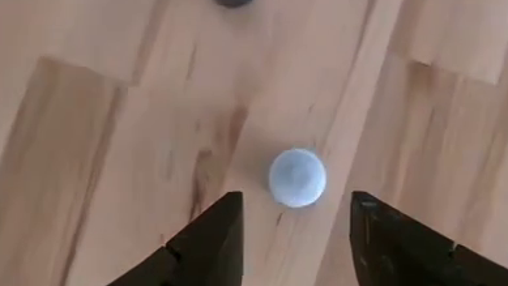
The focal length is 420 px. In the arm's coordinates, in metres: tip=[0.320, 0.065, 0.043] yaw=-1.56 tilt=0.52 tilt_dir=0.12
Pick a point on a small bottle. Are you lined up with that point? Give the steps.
Small bottle: at (295, 176)
Going straight down, the gripper lands at: (297, 207)
Offset right in the image ≈ -0.001 m
Offset up in the image ≈ 0.009 m
Image right, in the arm's axes = (cos(yaw), sin(yaw)) = (cos(-1.56), sin(-1.56)) = (0.011, -1.000)
Image up, in the arm's axes = (-sin(yaw), cos(yaw)) = (1.000, 0.011)
Move = offset right × image right + offset up × image up = -0.001 × (0.011, -1.000) + 0.009 × (1.000, 0.011) = (0.009, 0.001) m
Goal = tip + move = (0.320, 0.065) + (0.009, 0.001) = (0.329, 0.066) m
Length of the move = √(0.009² + 0.001²) = 0.009 m
Lined up (within 0.02 m)? 0.009 < 0.02, so yes
